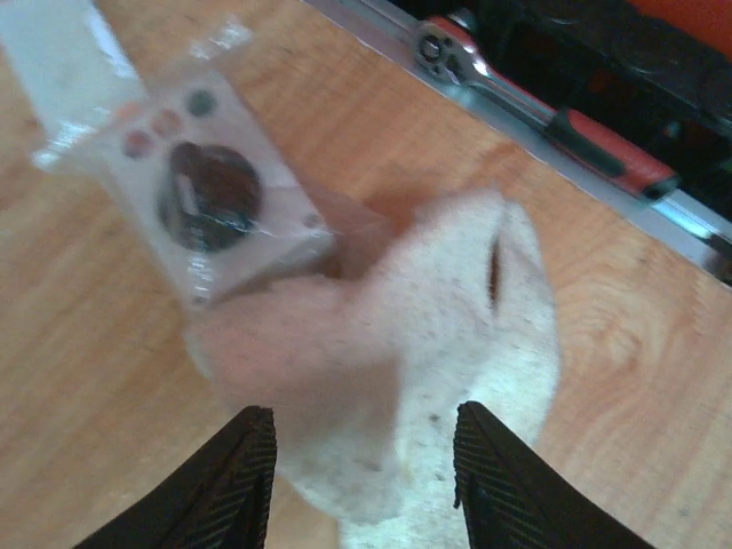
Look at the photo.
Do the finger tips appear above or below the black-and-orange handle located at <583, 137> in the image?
below

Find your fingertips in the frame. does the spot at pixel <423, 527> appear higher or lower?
lower

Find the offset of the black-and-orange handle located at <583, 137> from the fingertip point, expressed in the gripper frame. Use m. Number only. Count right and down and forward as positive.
0.105, -0.034, 0.154

